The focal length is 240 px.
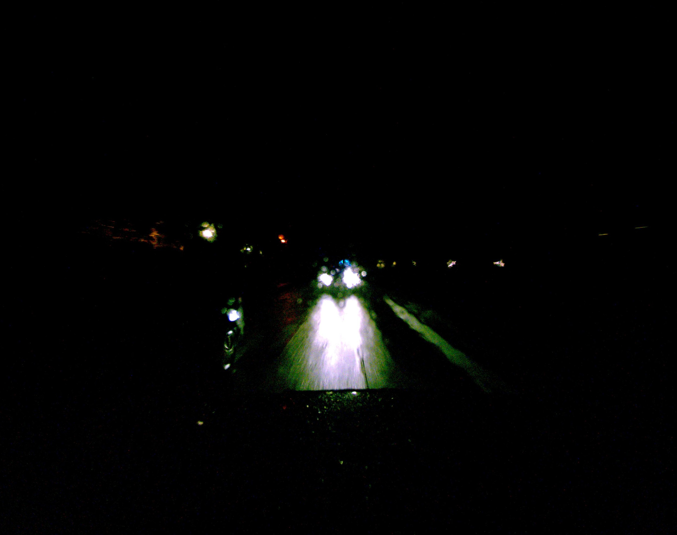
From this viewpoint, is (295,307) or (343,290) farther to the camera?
(343,290)

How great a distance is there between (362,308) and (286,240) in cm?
2151

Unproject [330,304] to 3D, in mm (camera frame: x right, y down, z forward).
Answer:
(-435, 1537, 10480)

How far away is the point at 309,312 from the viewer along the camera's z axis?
8889mm

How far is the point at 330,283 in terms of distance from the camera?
46.2 feet

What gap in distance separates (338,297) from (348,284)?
7.62ft

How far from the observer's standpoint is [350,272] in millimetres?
14924

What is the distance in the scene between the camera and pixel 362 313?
8.32 metres

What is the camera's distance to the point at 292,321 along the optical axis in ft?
24.5

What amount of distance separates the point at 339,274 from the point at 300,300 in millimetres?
2959

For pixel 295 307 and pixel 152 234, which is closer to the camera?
pixel 295 307

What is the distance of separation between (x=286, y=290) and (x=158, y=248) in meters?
14.1

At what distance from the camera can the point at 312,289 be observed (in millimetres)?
17598

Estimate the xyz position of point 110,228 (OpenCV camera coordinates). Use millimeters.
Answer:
(-15200, -2759, 15784)

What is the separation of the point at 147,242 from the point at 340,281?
57.9 ft

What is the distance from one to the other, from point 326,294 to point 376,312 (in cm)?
639

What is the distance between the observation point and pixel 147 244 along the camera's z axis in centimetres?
2051

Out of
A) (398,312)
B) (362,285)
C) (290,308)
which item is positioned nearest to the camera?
(398,312)

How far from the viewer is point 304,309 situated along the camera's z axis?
9662 millimetres

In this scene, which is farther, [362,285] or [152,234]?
[152,234]

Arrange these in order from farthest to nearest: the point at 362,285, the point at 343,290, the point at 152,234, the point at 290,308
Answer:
the point at 152,234
the point at 362,285
the point at 343,290
the point at 290,308

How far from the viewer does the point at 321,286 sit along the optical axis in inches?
801

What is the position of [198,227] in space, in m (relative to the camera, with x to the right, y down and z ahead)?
(-41.27, -12.58, 69.54)
